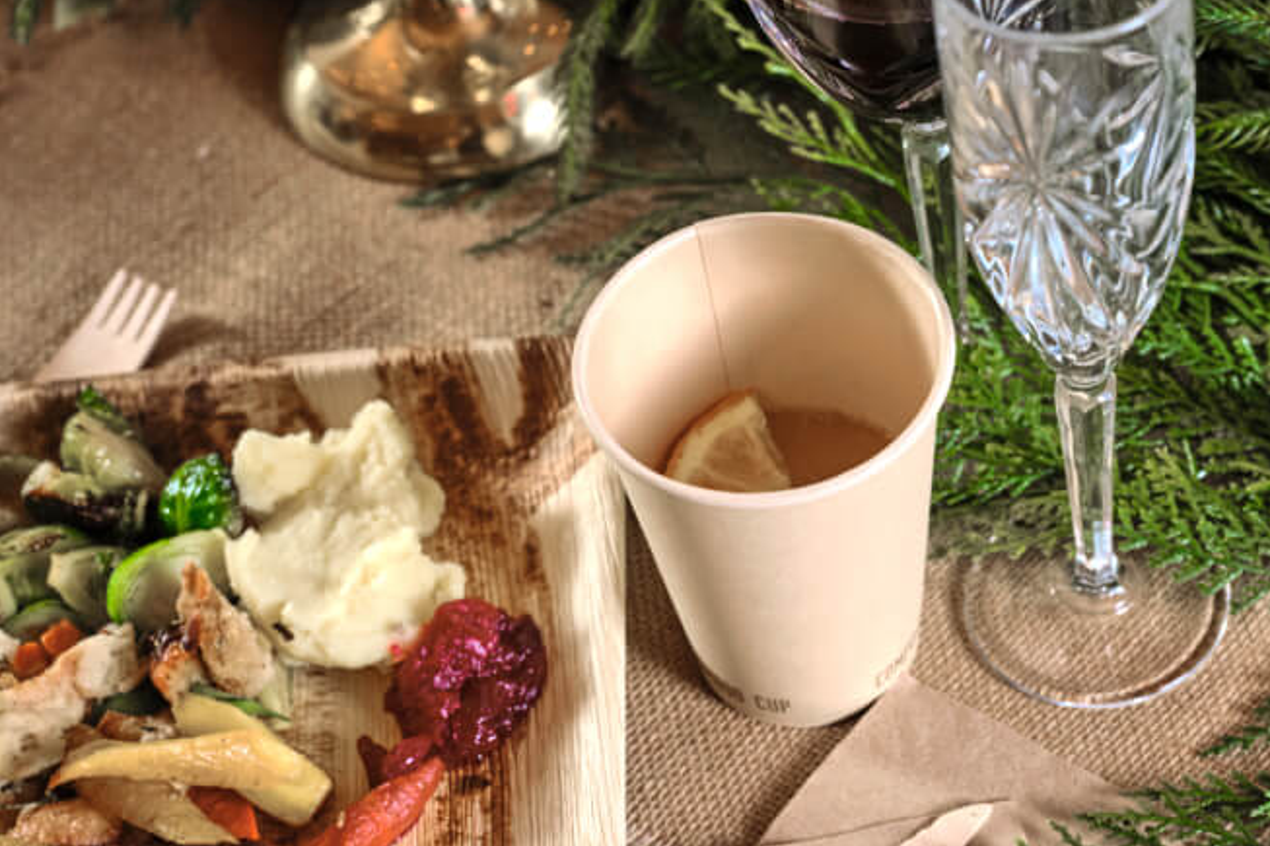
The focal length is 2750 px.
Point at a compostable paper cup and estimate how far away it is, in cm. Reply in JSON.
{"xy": [798, 352], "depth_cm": 64.0}
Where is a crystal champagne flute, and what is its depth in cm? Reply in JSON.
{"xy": [1074, 234], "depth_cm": 56.1}
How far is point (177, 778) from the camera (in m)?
0.605
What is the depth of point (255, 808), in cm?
61.6
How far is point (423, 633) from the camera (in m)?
0.644
